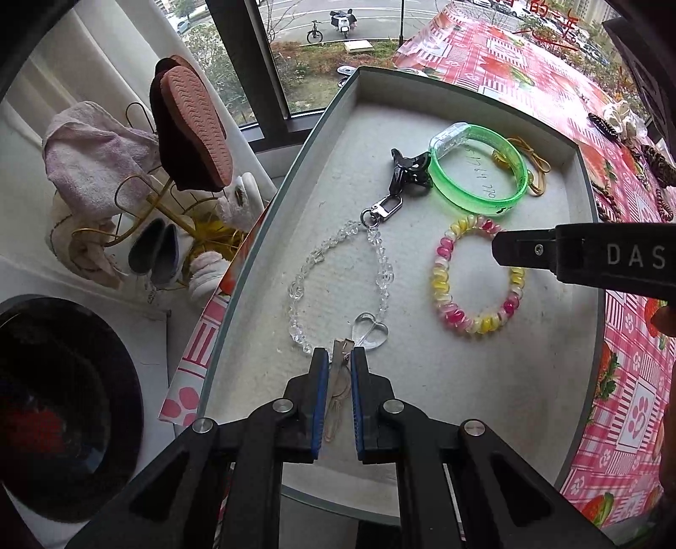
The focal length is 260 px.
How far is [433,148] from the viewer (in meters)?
0.15

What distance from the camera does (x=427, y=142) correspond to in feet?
0.56

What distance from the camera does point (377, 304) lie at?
5.64 inches

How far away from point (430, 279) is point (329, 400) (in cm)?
8.8

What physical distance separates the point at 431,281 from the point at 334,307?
57mm

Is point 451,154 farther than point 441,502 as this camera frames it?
Yes

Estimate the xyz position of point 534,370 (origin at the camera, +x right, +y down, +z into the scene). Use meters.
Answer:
(0.122, 0.052, 0.125)

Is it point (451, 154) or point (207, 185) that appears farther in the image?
point (207, 185)

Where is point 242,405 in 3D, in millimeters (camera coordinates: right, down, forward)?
(-58, 69, 135)

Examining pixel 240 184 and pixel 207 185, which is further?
pixel 240 184

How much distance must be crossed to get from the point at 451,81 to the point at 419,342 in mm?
281

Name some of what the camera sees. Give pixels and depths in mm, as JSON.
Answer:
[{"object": "grey tray", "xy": [423, 380], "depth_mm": 131}]

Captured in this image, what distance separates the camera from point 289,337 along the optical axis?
5.66 inches

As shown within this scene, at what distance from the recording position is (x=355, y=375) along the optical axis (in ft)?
0.33

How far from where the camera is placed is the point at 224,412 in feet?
0.42

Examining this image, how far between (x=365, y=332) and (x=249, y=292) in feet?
0.21

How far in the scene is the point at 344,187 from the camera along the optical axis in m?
0.17

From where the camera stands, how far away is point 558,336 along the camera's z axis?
128mm
